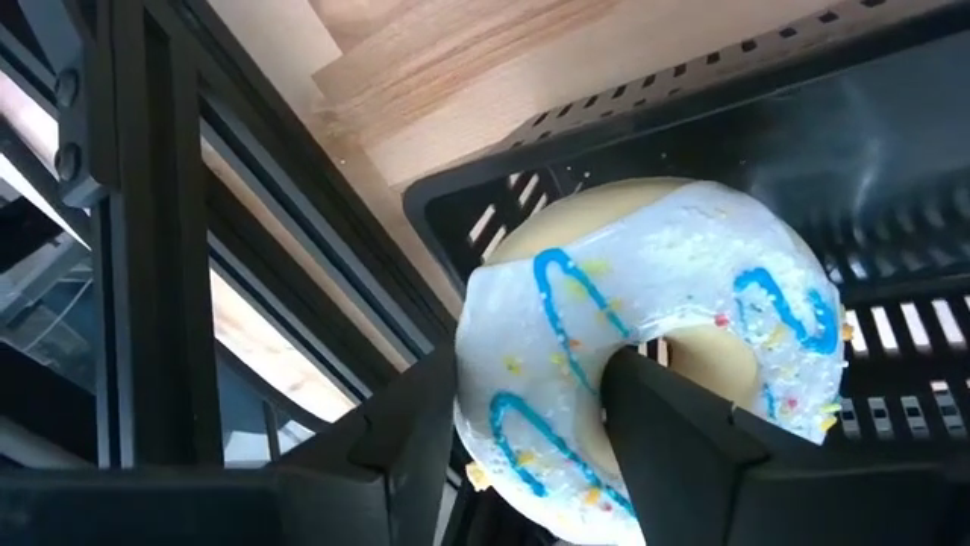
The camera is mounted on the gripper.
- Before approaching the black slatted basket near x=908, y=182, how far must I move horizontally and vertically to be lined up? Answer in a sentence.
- Correction is 9.9 cm right and 3.6 cm up.
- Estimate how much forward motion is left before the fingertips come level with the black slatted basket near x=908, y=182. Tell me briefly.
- 3.0 cm ahead.
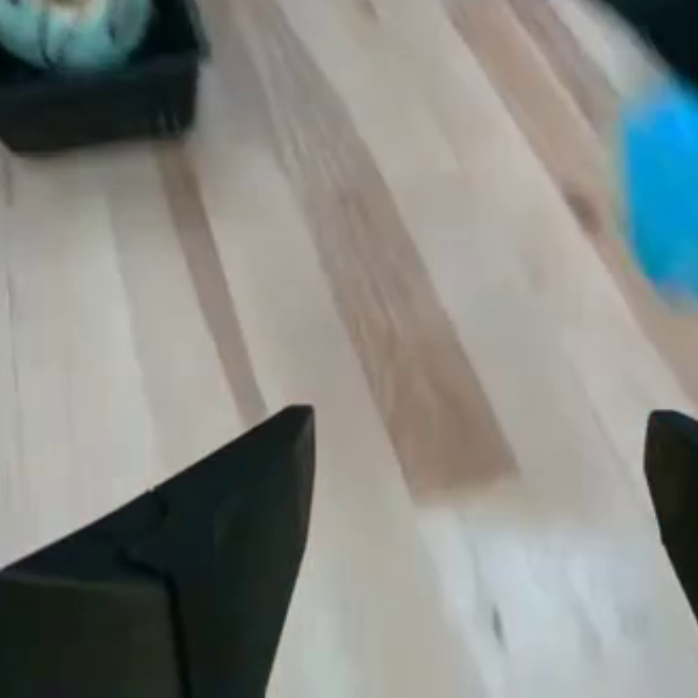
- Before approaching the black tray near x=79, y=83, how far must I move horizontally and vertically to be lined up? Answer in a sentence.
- Correction is 16.3 cm left and 4.7 cm up.
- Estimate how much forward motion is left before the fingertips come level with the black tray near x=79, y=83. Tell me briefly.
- 22.7 cm ahead.
